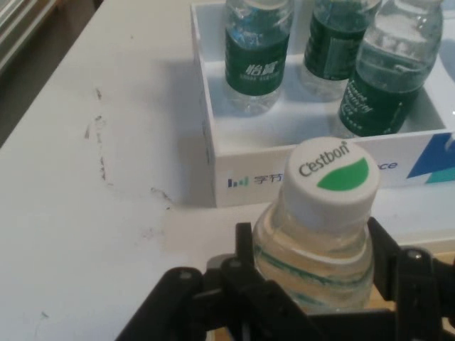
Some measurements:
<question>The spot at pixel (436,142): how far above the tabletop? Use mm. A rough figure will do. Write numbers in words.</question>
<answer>sixty-three millimetres</answer>
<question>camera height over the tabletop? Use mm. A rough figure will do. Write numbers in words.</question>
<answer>three hundred thirty-three millimetres</answer>
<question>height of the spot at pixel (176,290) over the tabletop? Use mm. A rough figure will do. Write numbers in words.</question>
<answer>two hundred twelve millimetres</answer>
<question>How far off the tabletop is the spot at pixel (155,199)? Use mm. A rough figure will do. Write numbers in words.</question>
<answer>zero millimetres</answer>
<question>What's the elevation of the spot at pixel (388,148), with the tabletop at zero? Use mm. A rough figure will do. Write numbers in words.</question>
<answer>sixty-two millimetres</answer>
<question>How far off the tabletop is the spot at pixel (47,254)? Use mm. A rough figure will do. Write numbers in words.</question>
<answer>zero millimetres</answer>
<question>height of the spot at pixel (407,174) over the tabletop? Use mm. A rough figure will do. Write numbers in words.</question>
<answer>nineteen millimetres</answer>
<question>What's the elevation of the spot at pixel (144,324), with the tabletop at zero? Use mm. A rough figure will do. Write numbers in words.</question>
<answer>two hundred twenty-two millimetres</answer>
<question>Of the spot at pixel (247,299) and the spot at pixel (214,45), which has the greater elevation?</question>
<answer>the spot at pixel (247,299)</answer>
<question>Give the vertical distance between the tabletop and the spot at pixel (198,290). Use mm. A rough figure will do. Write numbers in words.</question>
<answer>two hundred six millimetres</answer>
